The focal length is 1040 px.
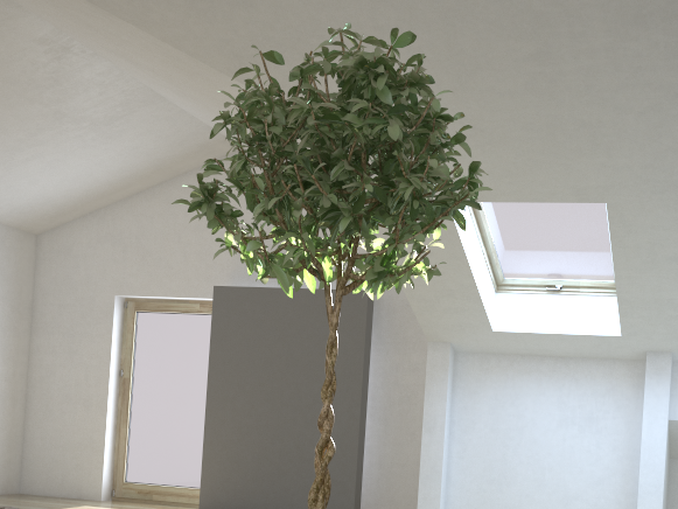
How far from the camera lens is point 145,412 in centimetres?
1106

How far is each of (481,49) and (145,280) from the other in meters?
6.21

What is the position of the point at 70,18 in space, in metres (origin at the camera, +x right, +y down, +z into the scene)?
(-1.69, -1.47, 7.11)

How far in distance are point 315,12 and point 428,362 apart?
3893mm

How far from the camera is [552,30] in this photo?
17.9 feet

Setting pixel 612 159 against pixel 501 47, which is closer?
pixel 501 47

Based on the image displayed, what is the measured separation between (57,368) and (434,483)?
4658 millimetres

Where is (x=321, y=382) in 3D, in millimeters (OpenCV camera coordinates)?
(-172, 1214, 9885)

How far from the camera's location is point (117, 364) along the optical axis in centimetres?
1117

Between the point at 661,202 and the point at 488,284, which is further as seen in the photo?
the point at 488,284

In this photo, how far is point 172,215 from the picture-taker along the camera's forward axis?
11.1m

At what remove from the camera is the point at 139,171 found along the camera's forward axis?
10.8 m

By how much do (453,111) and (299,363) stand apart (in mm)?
4380

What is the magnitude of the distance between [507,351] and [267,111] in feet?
20.7

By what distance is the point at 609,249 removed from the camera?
7.78 meters

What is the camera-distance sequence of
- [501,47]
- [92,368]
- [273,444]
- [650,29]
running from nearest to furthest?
[650,29] → [501,47] → [273,444] → [92,368]

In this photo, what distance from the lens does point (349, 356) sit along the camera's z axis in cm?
984

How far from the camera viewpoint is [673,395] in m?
8.25

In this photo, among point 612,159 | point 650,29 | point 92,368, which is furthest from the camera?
point 92,368

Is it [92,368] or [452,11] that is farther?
[92,368]

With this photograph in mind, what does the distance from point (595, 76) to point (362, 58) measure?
136 inches

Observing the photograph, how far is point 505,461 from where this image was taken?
8.62 m

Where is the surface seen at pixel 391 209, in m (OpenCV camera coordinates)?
(0.13, -0.11, 2.64)
